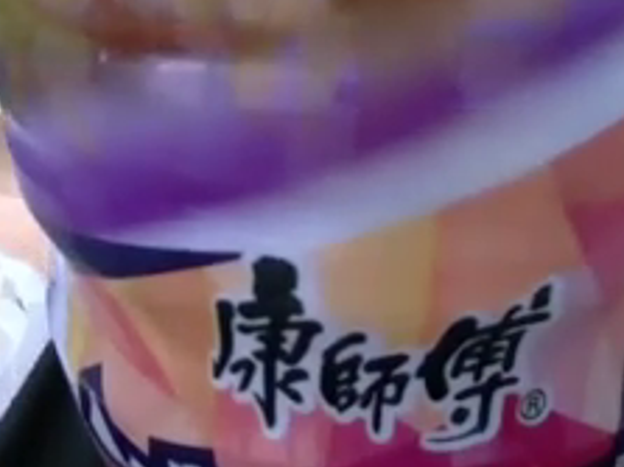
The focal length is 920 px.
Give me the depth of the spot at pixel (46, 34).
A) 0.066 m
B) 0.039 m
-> A) 0.066 m
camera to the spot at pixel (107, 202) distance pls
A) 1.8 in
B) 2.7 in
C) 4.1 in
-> B) 2.7 in
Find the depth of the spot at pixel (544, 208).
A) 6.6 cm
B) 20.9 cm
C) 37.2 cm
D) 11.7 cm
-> A) 6.6 cm
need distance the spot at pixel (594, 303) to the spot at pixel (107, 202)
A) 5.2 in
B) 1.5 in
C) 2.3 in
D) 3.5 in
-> B) 1.5 in
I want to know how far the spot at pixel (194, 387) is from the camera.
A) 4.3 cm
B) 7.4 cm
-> B) 7.4 cm
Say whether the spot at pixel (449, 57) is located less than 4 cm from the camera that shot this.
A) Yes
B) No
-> B) No
